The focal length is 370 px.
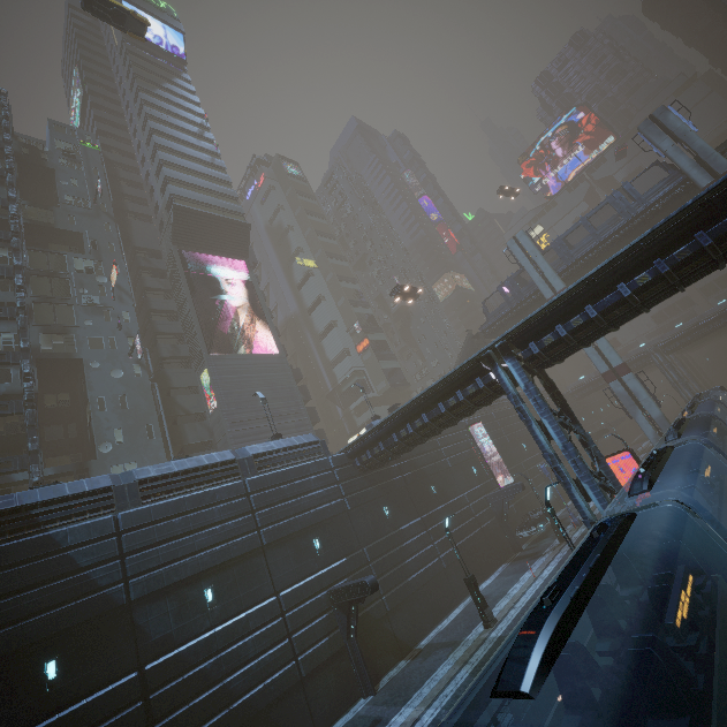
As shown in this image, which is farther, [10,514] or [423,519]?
[423,519]

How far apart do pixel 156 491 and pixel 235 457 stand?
4.39m

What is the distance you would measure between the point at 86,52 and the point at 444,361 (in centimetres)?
7656

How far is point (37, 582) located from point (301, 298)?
62.0m

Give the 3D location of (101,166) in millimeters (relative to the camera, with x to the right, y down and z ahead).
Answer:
(-30853, -23231, 43821)

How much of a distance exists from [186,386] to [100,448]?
9840 mm

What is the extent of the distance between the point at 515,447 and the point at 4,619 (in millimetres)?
40732

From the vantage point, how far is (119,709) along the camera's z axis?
43.2ft

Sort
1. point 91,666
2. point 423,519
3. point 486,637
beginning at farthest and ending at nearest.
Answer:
1. point 423,519
2. point 486,637
3. point 91,666

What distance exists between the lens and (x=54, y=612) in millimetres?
13503

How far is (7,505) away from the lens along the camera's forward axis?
14756 mm

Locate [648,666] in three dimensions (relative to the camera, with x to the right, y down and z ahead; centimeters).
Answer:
(390, 415, 500)

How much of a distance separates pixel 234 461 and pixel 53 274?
27.3 metres

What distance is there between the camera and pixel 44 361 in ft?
96.7

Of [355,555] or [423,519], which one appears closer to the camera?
[355,555]

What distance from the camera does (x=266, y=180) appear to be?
79637 millimetres

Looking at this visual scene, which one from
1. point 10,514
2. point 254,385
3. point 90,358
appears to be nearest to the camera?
point 10,514

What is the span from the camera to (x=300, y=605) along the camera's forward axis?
1873 cm

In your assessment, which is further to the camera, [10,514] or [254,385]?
[254,385]

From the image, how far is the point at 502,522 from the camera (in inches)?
1240

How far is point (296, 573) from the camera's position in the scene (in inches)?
770

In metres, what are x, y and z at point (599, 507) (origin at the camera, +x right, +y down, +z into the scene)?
(9.68, 5.91, 15.02)

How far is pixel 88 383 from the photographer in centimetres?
3014
